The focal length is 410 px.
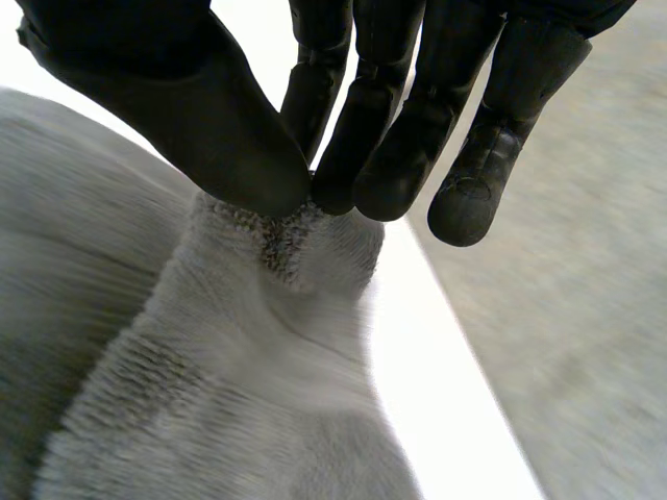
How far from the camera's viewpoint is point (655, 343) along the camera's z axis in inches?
19.63

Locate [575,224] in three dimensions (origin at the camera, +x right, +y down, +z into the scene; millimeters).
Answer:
(355, -32, 589)

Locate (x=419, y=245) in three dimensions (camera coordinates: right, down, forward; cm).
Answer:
(15.6, -0.2, 71.8)

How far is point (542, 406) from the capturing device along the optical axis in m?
0.550

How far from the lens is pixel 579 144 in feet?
2.018

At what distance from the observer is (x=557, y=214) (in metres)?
0.607

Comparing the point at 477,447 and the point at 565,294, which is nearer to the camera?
the point at 477,447

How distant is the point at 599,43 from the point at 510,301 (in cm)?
43.4

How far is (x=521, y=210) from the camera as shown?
0.639m

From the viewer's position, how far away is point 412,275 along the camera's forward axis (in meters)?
0.621

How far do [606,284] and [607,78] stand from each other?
12.57 inches

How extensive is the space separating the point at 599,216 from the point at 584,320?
0.488ft

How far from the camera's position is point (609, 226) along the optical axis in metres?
0.562

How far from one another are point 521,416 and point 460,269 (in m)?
0.232

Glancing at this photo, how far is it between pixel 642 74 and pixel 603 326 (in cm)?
37.2

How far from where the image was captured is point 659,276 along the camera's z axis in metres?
0.515

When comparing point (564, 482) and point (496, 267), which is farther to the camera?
point (496, 267)

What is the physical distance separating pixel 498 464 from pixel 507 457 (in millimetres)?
35

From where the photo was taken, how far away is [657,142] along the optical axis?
0.556 meters

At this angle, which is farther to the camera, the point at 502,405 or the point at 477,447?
the point at 502,405

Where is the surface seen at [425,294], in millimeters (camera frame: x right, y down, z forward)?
(143, 71, 615)
